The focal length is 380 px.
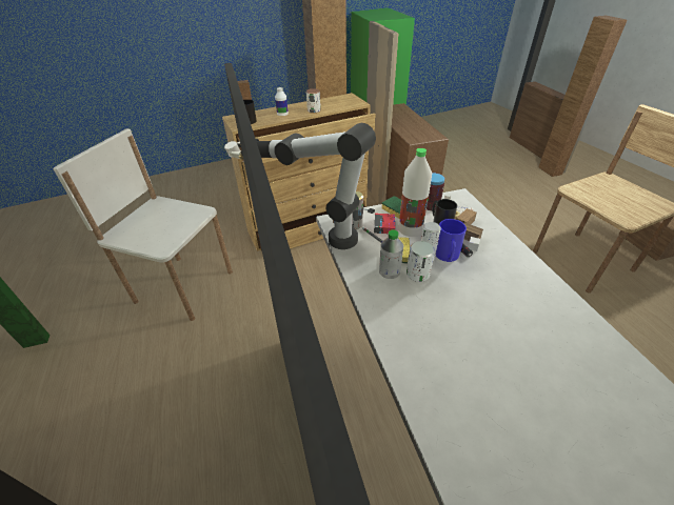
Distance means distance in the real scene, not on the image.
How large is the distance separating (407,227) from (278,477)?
1061 millimetres

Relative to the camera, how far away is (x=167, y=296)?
84.69 inches

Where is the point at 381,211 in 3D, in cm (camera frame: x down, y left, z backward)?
(-15.8, -17.4, -146.2)

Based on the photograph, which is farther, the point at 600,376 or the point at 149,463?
the point at 149,463

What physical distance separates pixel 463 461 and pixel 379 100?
7.019 ft

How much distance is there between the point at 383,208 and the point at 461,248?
35.2 centimetres

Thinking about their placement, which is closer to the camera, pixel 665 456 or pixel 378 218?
pixel 665 456

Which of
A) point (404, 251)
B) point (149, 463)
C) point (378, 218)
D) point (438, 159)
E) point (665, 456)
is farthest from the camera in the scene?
point (438, 159)

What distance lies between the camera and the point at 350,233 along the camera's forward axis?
4.219ft

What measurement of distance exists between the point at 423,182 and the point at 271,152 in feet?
1.698

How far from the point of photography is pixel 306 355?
1.072ft

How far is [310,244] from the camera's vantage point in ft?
8.118

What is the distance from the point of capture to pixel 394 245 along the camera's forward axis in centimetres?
111.0

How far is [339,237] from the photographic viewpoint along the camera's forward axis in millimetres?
1286

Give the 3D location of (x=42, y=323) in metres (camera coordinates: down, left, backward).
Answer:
(0.382, 1.584, -2.018)

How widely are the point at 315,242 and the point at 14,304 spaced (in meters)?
1.574

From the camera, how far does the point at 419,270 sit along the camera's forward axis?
1.137m

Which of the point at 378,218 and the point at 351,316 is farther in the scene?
the point at 351,316

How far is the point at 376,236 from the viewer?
1.332 m

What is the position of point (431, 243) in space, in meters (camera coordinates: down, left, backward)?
(-0.028, -0.296, -1.177)

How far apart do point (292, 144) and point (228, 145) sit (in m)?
0.282

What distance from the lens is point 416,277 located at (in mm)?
1157

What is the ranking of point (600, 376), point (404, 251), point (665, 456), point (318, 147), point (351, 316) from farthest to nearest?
point (351, 316) > point (404, 251) > point (318, 147) > point (600, 376) > point (665, 456)
